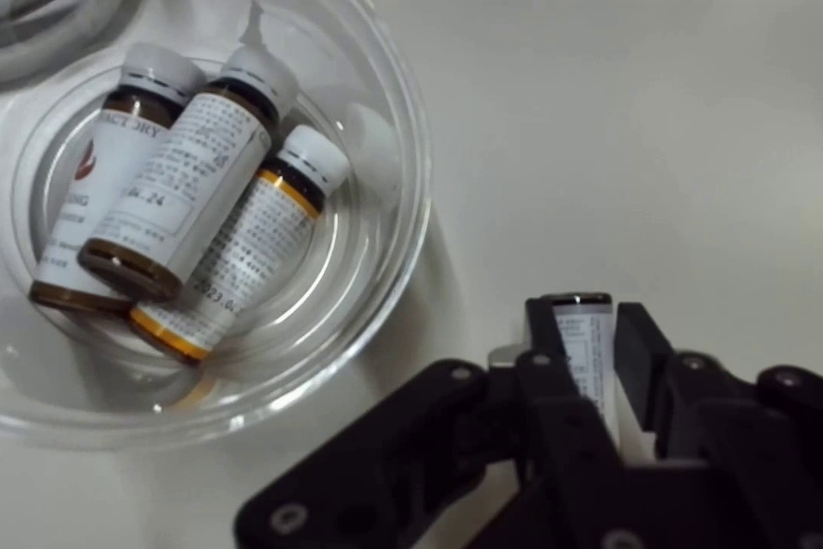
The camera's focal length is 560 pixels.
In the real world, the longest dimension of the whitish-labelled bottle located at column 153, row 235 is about 8.1 cm.
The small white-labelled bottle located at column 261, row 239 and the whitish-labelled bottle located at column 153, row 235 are 3.1 cm apart.
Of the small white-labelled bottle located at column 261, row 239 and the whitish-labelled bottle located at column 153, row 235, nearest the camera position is the whitish-labelled bottle.
